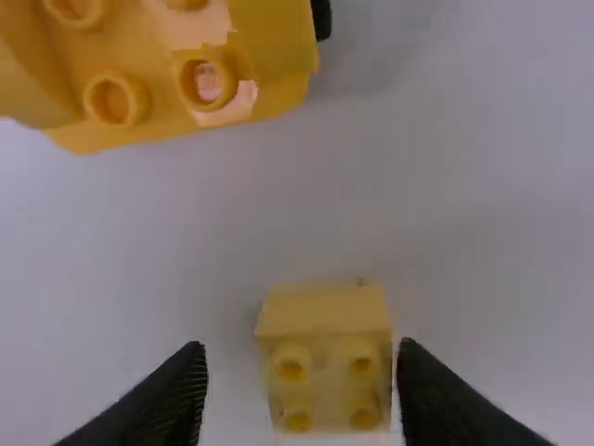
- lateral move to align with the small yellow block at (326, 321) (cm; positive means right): 0.6
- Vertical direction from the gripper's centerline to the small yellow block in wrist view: up
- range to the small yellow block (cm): 8.5
